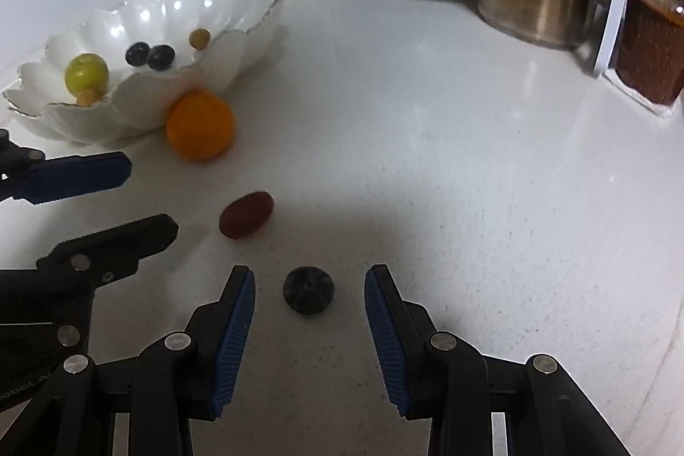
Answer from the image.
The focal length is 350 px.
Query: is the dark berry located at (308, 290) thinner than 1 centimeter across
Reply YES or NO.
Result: NO
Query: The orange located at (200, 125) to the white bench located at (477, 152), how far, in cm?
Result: 17.8 centimeters
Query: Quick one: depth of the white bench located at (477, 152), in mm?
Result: 212 millimeters
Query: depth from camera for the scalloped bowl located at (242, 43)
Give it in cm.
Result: 22.6 centimeters
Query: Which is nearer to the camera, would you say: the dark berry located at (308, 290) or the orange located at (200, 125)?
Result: the dark berry
